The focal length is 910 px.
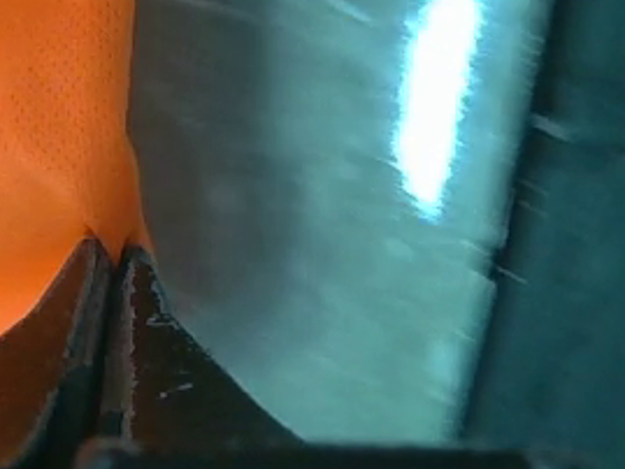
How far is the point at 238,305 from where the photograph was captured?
20.3cm

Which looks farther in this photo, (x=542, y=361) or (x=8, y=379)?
(x=542, y=361)

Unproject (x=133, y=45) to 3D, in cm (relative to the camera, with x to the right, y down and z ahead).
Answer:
(-3.5, -3.7, 17.5)

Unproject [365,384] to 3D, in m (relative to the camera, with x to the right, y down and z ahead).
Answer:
(0.011, 0.033, 0.212)

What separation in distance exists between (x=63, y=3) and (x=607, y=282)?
122mm

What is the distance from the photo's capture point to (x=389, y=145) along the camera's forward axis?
18.6cm

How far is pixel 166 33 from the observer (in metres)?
0.174

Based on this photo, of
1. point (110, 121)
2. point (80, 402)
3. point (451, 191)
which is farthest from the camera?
point (451, 191)

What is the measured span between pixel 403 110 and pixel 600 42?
0.037 m

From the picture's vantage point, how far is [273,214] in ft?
0.632

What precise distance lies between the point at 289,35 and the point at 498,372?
8.8 centimetres

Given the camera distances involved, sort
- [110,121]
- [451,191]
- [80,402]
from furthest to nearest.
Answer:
1. [451,191]
2. [110,121]
3. [80,402]

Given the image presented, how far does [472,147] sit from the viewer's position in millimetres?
187

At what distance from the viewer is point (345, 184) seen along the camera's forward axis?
0.190m

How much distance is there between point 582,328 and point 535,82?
2.18 inches

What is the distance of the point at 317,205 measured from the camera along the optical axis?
0.629 ft

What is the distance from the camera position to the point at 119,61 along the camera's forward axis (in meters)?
0.165

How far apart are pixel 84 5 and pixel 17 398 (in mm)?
96

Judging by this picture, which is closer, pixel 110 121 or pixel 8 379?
pixel 8 379

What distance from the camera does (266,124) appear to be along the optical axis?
0.183 metres

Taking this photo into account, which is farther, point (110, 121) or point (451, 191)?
point (451, 191)

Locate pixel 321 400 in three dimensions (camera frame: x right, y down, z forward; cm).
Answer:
(0.1, 3.7, 21.4)

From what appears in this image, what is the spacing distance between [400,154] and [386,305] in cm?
3.5
